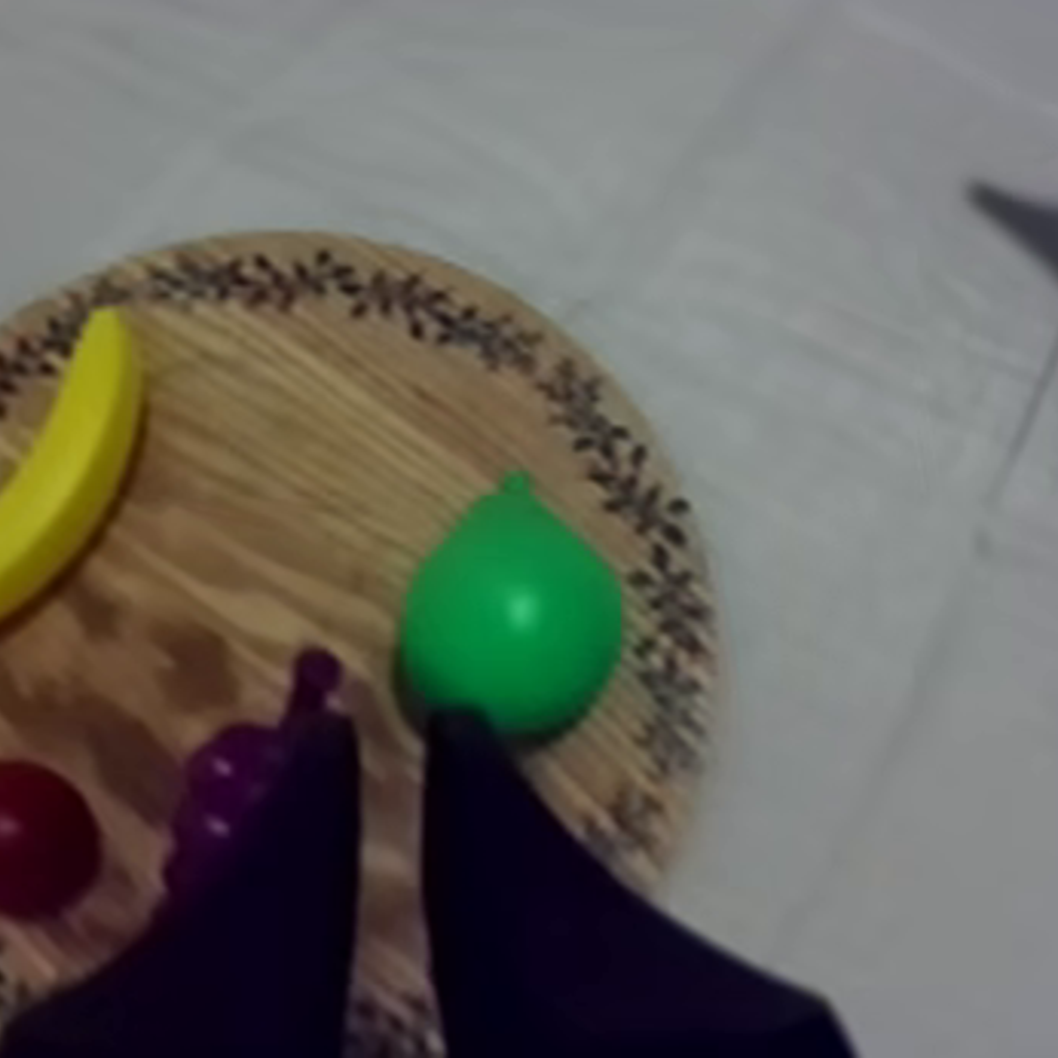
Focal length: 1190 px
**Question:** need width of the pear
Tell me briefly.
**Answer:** Around 0.069 m, I'd say.

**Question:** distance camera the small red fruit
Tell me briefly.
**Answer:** 0.346 m from the camera.

